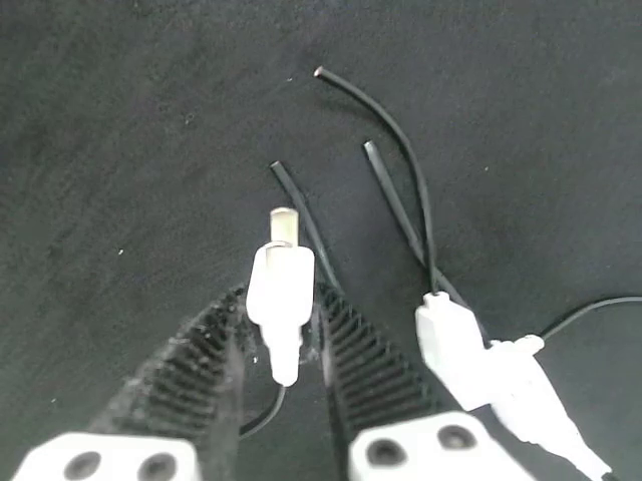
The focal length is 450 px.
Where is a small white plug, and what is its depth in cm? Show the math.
Location: (280, 291)
Edges: (248, 291), (313, 300)
Apparent size = sqrt((313 - 248)**2 + (300 - 291)**2) = 66 px
Real size ~ 1.8 cm
Depth = focal length * real size / apparent size = 450 * 1.8 / 66 = 12.3 cm
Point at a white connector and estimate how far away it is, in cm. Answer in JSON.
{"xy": [452, 346], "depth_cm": 21.3}
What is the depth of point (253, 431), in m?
0.22
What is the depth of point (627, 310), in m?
0.27
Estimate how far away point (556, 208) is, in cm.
24.4
